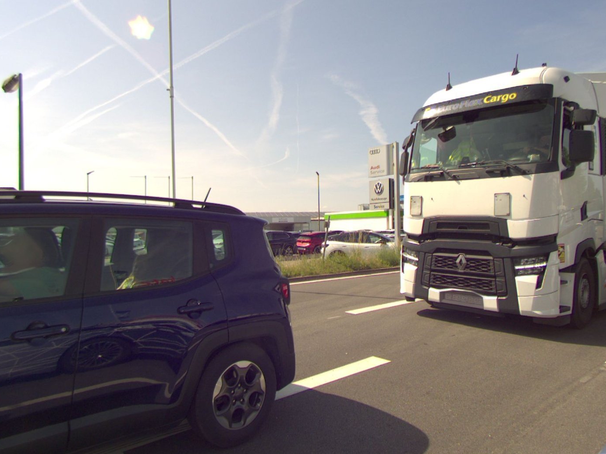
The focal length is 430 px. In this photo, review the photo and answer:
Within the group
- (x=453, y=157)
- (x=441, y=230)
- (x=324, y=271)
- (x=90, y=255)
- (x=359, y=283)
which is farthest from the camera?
(x=324, y=271)

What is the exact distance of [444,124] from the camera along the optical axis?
741 centimetres

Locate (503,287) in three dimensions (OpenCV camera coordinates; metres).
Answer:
(2.77, 0.80, 6.23)

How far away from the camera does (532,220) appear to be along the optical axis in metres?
6.09

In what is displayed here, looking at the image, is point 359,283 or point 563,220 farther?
point 359,283

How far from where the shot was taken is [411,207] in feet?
24.0

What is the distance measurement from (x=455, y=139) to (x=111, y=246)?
7.44 meters

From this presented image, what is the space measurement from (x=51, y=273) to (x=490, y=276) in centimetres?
579

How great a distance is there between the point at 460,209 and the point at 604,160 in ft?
8.45

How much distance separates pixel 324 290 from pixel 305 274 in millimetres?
1975

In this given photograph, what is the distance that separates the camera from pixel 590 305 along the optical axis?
678 cm

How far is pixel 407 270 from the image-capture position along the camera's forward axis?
24.2 ft

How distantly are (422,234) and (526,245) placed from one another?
5.20ft

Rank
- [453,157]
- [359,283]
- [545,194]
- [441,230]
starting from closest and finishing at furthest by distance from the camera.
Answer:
[545,194] → [441,230] → [453,157] → [359,283]

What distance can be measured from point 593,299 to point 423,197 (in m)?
2.90

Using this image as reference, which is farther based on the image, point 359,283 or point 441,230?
point 359,283

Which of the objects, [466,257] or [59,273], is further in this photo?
[466,257]

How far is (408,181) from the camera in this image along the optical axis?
7386 mm

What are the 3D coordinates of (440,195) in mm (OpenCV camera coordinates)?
(2144, -471, 6963)

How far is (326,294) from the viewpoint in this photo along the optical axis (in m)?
9.22

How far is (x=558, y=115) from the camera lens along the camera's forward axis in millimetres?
6086

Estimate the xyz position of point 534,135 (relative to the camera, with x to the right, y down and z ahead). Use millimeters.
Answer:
(3510, -1346, 6830)

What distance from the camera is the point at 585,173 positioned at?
21.4 ft
